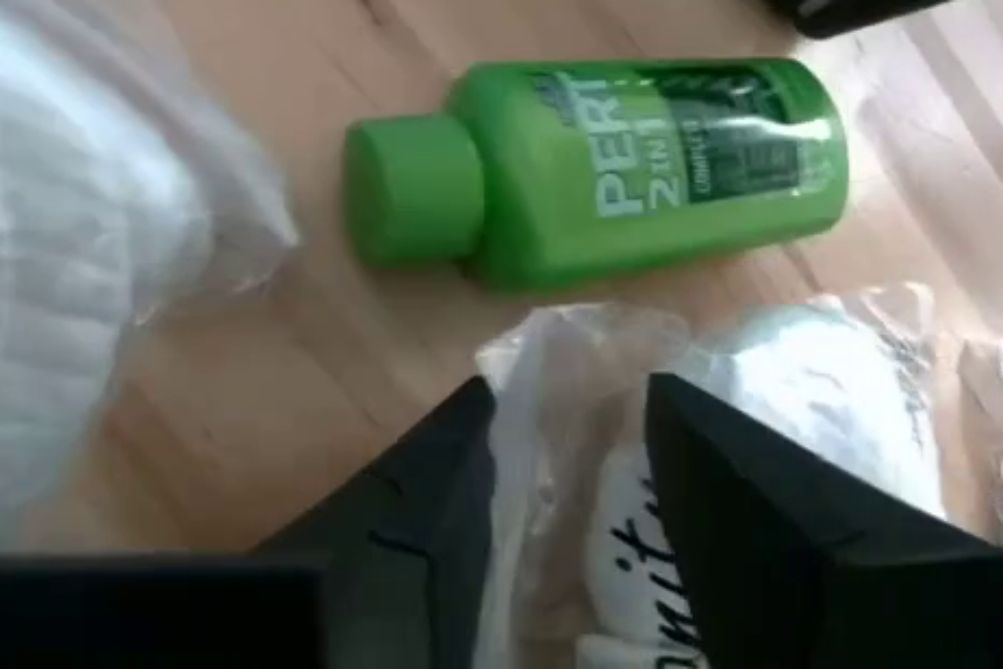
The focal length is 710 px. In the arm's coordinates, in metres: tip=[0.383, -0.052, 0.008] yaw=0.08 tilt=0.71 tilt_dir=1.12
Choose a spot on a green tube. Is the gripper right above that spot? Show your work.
Green tube: pixel (604, 168)
Where the gripper would land: (565, 401)
Offset right in the picture ≈ 0.000 m
Offset up in the picture ≈ 0.034 m
Picture right, in the arm's axes = (cos(yaw), sin(yaw)) = (cos(0.08), sin(0.08)) = (0.997, 0.080)
Picture up, in the arm's axes = (-sin(yaw), cos(yaw)) = (-0.080, 0.997)
Move = offset right * picture right + offset up * picture up = 0.000 * (0.997, 0.080) + 0.034 * (-0.080, 0.997) = (-0.003, 0.034) m
Goal = tip + move = (0.383, -0.052) + (-0.003, 0.034) = (0.380, -0.018) m
Distance to move = sqrt((-0.003)^2 + 0.034^2) = 0.034 m
Lined up (within 0.02 m)? 0.034 >= 0.02, so no
